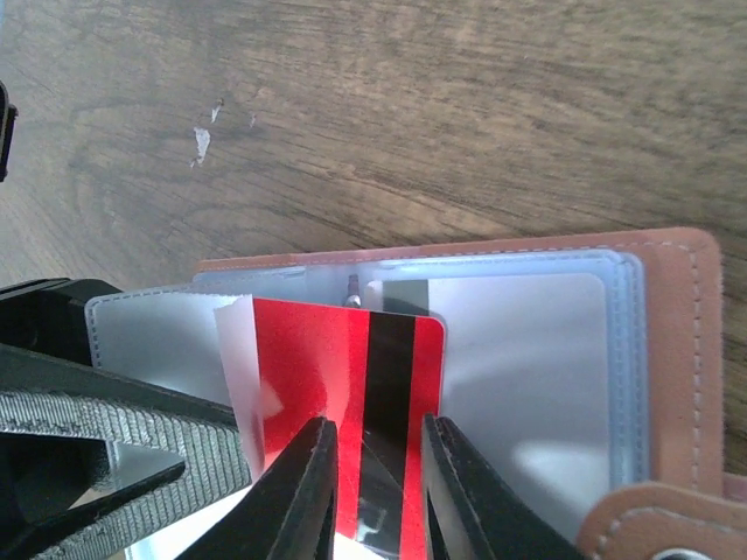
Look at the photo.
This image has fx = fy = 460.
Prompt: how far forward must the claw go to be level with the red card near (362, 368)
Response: 1.3 cm

